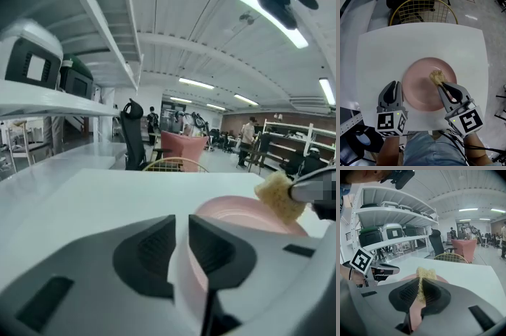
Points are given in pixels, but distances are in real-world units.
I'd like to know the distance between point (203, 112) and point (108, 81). My estimate is 15.5 ft.
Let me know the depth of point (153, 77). It's about 11.5 ft away.
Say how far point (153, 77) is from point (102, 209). Best guess: 16.0 ft.
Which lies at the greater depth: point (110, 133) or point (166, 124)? I think point (166, 124).
